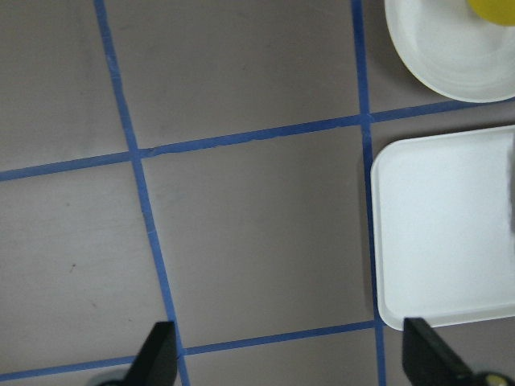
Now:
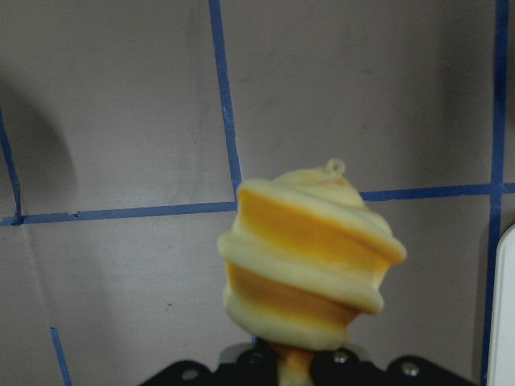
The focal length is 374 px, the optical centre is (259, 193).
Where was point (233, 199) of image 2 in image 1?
[127, 149]
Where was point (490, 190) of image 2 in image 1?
[360, 120]
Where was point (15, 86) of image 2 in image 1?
out of view
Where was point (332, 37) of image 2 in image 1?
out of view
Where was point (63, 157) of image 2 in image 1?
out of view
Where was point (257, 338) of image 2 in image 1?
on the gripper
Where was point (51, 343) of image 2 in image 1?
out of view
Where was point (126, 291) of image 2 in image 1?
[27, 256]
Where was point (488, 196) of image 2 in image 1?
[358, 126]
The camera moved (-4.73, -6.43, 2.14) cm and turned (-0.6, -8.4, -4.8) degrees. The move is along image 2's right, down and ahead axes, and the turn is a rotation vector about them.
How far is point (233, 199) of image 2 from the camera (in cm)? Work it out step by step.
Match in image 1: (127, 149)
Lens distortion: small
Without the rotation = (127, 149) rotated by (0.6, 8.4, 4.8) degrees = (190, 139)
Parallax in y = 139 − 199 = -60 px
Pixels from centre = 139 − 193 = -54 px
Depth = (focal length × move down − pixels from centre × move ahead) / parallax = (374 × (-6.43) − (-54) × 2.14) / (-60) = (-2404.82 − (-115.56)) / (-60) = -2289.26 / (-60) = 38.2 cm
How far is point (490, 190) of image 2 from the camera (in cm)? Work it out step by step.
Match in image 1: (360, 120)
Lens distortion: small
Without the rotation = (360, 120) rotated by (0.6, 8.4, 4.8) degrees = (428, 123)
Parallax in y = 123 − 190 = -67 px
Pixels from centre = 123 − 193 = -70 px
Depth = (focal length × move down − pixels from centre × move ahead) / parallax = (374 × (-6.43) − (-70) × 2.14) / (-67) = (-2404.82 − (-149.8)) / (-67) = -2255.02 / (-67) = 33.7 cm
